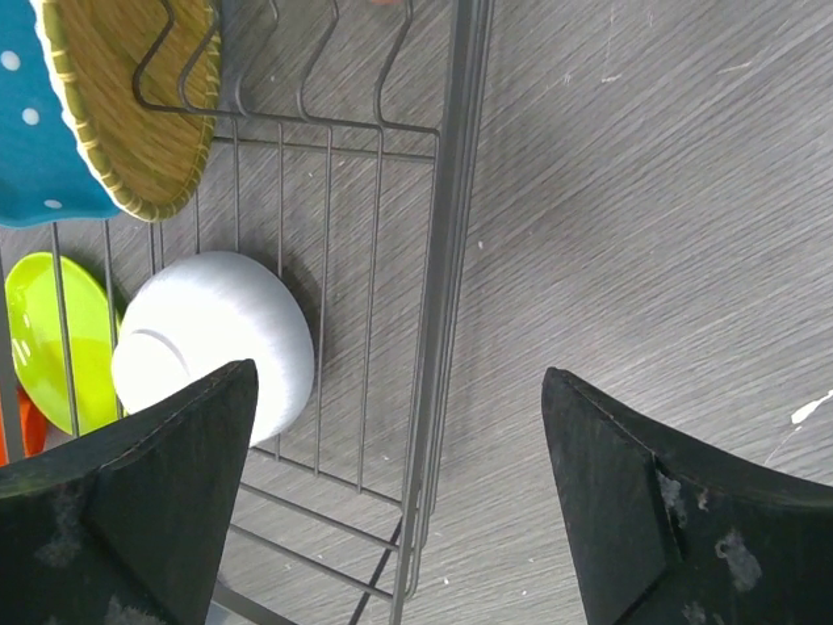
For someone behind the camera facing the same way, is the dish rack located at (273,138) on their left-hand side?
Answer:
yes
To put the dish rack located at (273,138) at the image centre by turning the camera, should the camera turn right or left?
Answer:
left
